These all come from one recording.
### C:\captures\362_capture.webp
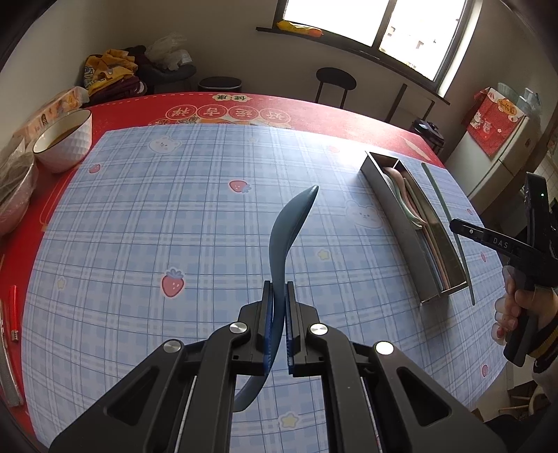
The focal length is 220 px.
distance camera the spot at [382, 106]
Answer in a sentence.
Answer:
The z-distance from the camera to the spot at [382, 106] is 121.0 centimetres.
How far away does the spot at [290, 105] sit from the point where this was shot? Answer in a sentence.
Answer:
The camera is separated from the spot at [290, 105] by 50.2 centimetres.
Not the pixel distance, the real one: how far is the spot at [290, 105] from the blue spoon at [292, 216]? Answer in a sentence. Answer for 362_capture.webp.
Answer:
The real-world distance between the spot at [290, 105] and the blue spoon at [292, 216] is approximately 51.3 centimetres.
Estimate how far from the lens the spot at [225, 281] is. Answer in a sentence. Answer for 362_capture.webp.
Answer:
The estimated depth of the spot at [225, 281] from the camera is 21.1 centimetres.
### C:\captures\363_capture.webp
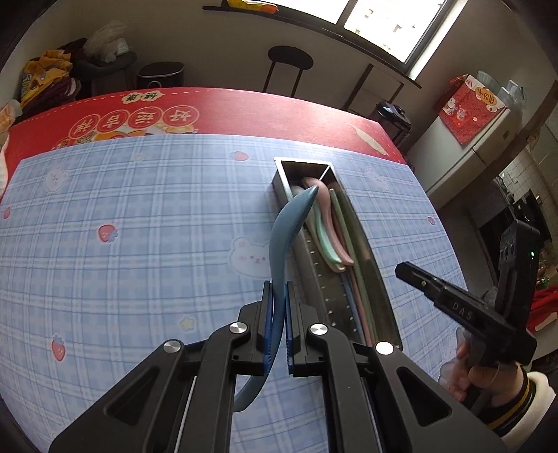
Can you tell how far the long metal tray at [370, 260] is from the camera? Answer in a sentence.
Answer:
Along the camera's viewing axis, the long metal tray at [370, 260] is 24.7 centimetres out.
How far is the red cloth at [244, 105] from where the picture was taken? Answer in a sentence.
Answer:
The z-distance from the camera to the red cloth at [244, 105] is 40.6 centimetres.
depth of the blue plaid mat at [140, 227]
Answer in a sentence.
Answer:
Relative to the camera, the blue plaid mat at [140, 227] sits at a depth of 21.6 centimetres.
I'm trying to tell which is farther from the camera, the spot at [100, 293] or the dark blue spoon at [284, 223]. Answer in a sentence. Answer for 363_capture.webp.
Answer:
Of the spot at [100, 293] and the dark blue spoon at [284, 223], the one sitting further away is the spot at [100, 293].
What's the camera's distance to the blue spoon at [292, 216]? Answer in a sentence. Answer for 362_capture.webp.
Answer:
Along the camera's viewing axis, the blue spoon at [292, 216] is 10.9 centimetres out.
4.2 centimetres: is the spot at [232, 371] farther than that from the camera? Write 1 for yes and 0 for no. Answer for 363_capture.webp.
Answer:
1
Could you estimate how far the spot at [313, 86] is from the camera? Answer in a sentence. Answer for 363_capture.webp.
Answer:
Seen from the camera, the spot at [313, 86] lies at a depth of 111.3 centimetres.
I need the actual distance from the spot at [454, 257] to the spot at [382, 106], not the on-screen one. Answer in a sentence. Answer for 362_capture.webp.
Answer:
Measured in 3D, the distance from the spot at [454, 257] to the spot at [382, 106] is 142.4 centimetres.
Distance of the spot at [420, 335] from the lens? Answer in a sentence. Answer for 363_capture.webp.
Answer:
The estimated depth of the spot at [420, 335] from the camera is 25.7 centimetres.
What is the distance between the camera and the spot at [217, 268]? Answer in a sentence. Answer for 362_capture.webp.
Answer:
The picture puts the spot at [217, 268] at a depth of 21.7 centimetres.
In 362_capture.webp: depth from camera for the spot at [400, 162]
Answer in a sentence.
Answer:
The z-distance from the camera to the spot at [400, 162] is 36.7 centimetres.
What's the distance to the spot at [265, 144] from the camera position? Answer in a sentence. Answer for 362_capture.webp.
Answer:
The depth of the spot at [265, 144] is 36.5 centimetres.
